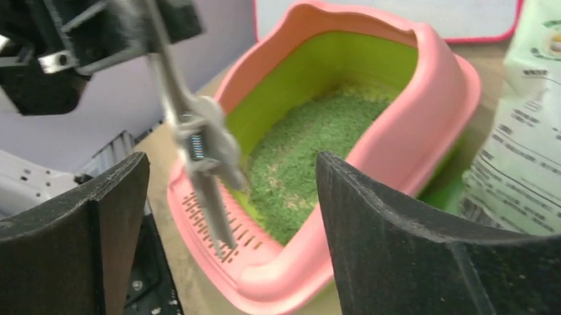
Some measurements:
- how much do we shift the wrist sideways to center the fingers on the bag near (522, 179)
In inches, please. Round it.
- Right: 8 in
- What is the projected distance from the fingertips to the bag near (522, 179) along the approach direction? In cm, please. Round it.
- About 5 cm
